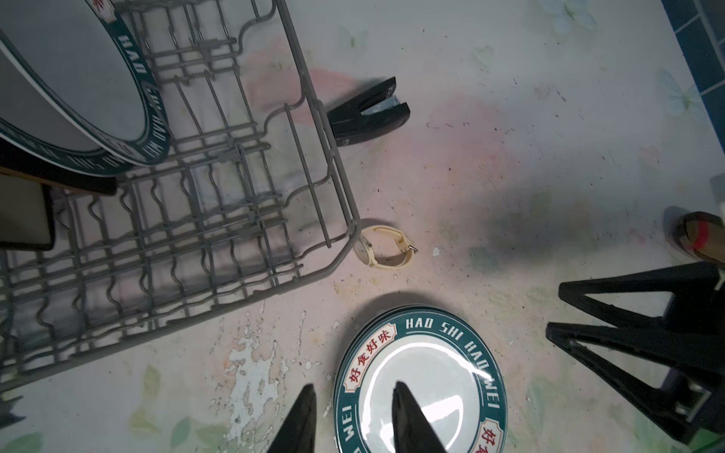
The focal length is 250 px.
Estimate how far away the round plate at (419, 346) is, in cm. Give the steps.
Real span ≈ 17.8 cm
Edge pixels: (336, 379), (501, 379)
Apparent span = 501 - 336 = 165 px
Distance = focal length · real span / apparent span = 250 · 17.8 / 165 = 27.0 cm
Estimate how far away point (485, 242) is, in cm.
31.9
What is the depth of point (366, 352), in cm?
25.7
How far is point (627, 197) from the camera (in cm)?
36.8
